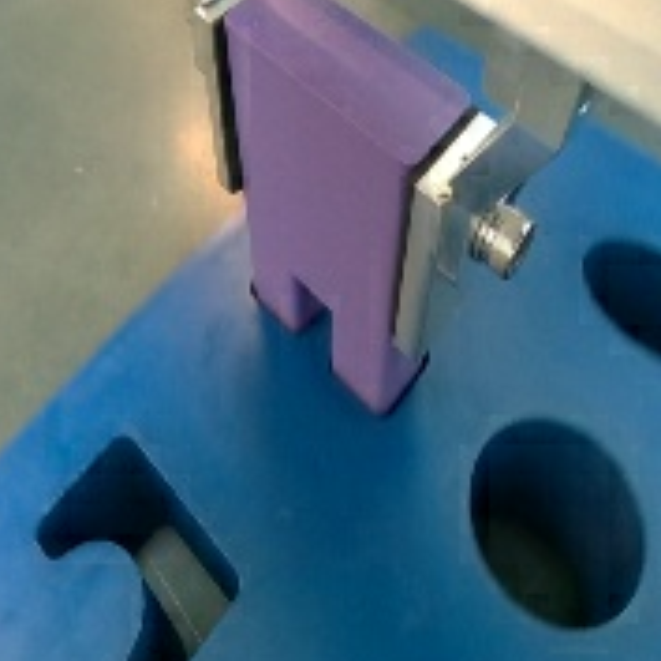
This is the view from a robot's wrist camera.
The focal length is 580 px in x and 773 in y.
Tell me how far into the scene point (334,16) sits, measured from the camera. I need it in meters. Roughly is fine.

0.12

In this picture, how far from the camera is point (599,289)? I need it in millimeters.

202

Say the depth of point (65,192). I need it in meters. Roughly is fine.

0.27

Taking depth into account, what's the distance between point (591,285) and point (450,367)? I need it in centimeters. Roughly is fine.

6

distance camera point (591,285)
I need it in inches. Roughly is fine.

8

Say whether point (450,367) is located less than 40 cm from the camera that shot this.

Yep.

